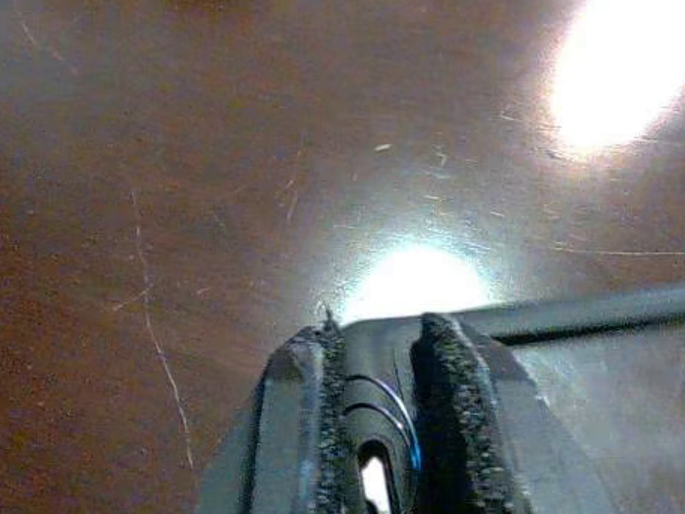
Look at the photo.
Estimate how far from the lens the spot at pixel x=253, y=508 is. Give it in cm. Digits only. 6.4
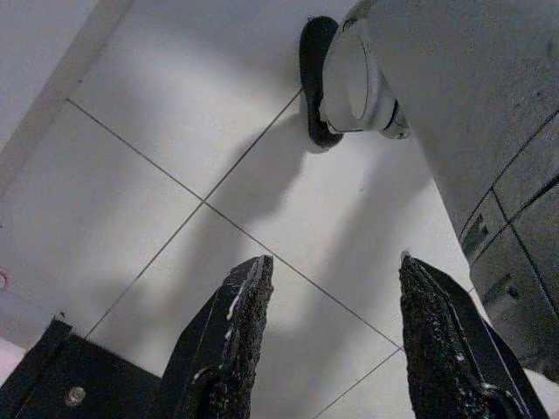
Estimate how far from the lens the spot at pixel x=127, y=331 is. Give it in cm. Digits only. 67.8
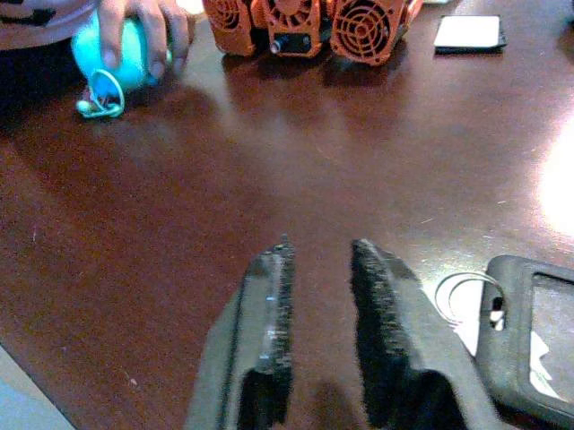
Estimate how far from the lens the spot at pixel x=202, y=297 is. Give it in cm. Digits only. 18.9
